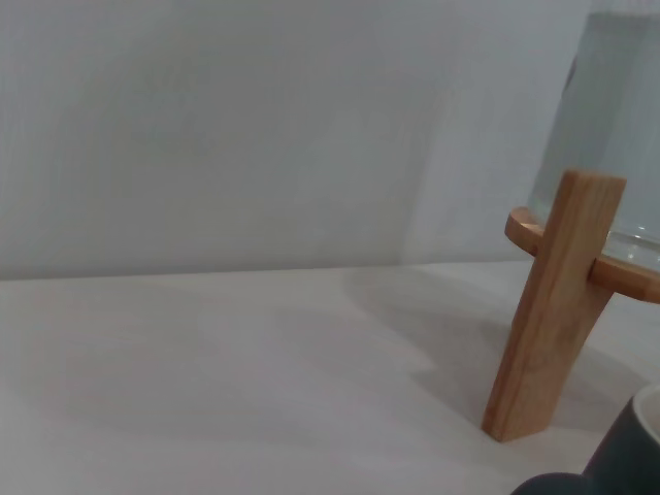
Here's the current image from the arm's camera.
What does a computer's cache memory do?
It keeps frequently used data close at hand so the processor can get to it faster.

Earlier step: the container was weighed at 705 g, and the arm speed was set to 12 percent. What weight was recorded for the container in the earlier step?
705 g

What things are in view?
A glass container, a wooden stand, a pale surface, a plain wall, and dark rounded parts at the bottom edge

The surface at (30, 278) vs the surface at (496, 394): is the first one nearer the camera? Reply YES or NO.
NO.

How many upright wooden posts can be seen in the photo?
One

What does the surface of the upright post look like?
It is brown with a visible wood grain.

